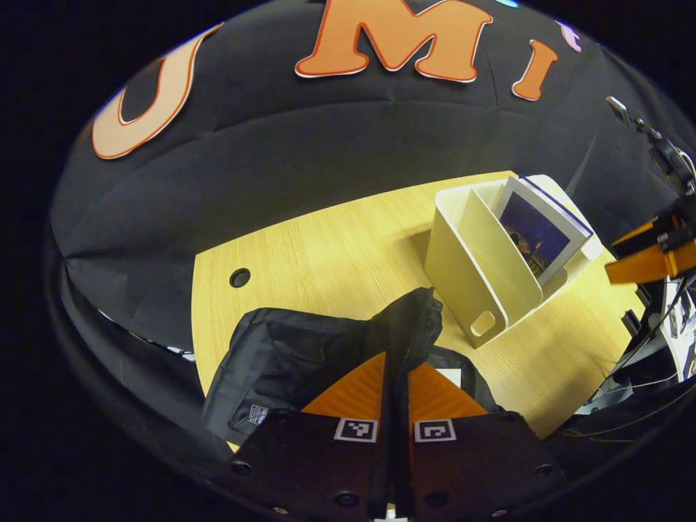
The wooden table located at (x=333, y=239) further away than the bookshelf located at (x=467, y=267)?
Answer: Yes
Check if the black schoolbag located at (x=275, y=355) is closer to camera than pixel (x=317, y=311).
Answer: Yes
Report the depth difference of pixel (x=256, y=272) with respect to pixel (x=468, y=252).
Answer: About 228 mm
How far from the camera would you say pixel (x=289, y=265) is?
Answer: About 507 mm
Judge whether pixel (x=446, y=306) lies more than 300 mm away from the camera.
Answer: Yes
